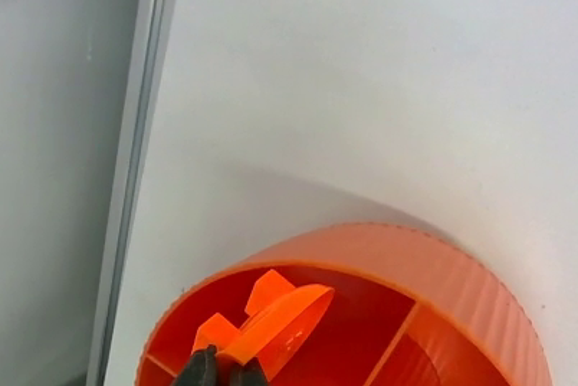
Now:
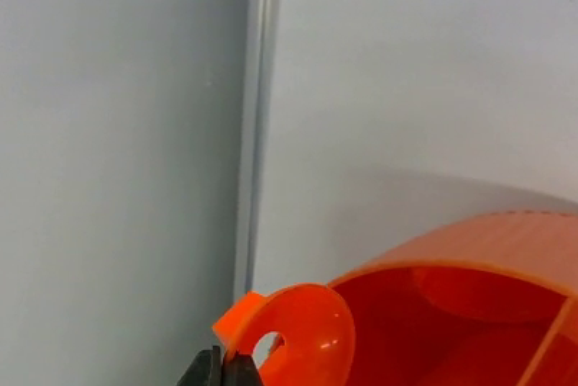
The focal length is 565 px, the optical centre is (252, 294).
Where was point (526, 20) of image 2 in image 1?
[395, 55]
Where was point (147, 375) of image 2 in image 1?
[0, 352]
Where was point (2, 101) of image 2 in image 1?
out of view
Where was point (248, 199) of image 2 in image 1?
[122, 180]
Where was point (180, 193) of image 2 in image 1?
[50, 166]
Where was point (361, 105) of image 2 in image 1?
[245, 106]
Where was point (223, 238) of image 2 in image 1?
[91, 216]
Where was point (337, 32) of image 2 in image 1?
[228, 33]
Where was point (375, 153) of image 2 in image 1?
[255, 153]
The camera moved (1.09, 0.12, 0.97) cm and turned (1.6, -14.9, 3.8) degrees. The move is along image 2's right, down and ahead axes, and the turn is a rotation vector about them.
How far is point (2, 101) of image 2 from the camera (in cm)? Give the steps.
In image 1: out of view, so can't triangulate
Depth by eye: about 27.7 cm
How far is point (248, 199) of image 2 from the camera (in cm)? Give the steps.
In image 1: (122, 180)
Lens distortion: small
Corrected for the turn = (122, 180) rotated by (-1.6, 14.9, -3.8) degrees = (265, 203)
Shift in x = 265 - 248 = 17 px
Pixels from centre = 265 - 252 = 13 px
Depth = (focal length * move right - pixels from centre * move ahead) / shift = (565 * 1.09 - 13 * 0.97) / 17 = (615.85 - 12.61) / 17 = 603.24 / 17 = 35.5 cm
